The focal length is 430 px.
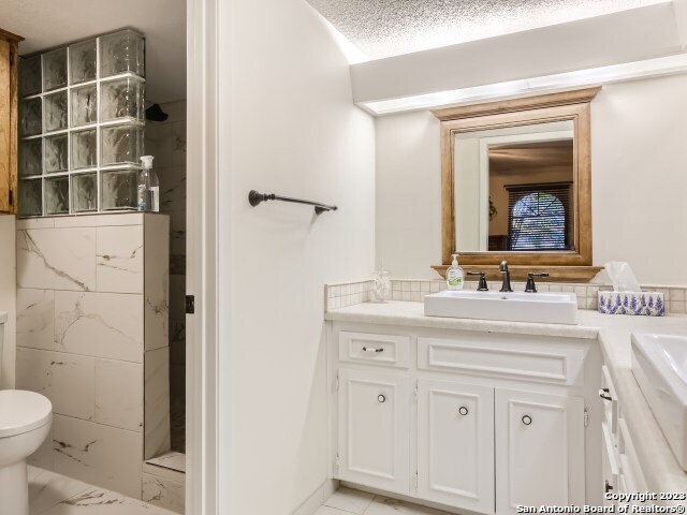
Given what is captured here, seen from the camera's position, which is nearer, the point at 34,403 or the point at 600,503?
the point at 600,503

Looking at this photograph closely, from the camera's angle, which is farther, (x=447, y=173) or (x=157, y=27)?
(x=447, y=173)

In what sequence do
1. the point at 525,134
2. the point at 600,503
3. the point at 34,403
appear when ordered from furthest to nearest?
the point at 525,134 > the point at 34,403 > the point at 600,503

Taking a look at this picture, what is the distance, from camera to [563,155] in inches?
87.0

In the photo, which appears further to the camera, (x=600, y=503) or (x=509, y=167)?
(x=509, y=167)

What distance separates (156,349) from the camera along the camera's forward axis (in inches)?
83.0

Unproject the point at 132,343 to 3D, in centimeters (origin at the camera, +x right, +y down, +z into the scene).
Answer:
(-100, 41, 206)

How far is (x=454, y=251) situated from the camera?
245 cm

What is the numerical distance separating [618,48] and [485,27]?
2.02 ft

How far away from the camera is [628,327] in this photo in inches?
63.0

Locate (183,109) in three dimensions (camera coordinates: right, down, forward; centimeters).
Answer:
(-112, -103, 302)

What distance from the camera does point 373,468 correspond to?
1.98 m

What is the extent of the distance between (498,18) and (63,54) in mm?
2226

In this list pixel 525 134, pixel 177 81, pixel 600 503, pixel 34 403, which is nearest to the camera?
pixel 600 503

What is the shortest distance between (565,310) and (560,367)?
22 cm

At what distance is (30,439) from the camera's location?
170cm

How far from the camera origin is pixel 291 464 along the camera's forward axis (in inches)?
70.6

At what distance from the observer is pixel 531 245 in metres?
2.27

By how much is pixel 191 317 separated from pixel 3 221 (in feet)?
5.37

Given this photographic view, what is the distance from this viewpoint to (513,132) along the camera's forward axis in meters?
2.32

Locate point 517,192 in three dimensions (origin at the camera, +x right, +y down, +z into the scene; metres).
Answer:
(0.92, -0.34, 2.29)

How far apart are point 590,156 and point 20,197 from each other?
3004mm

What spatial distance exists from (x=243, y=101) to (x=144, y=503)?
185 cm
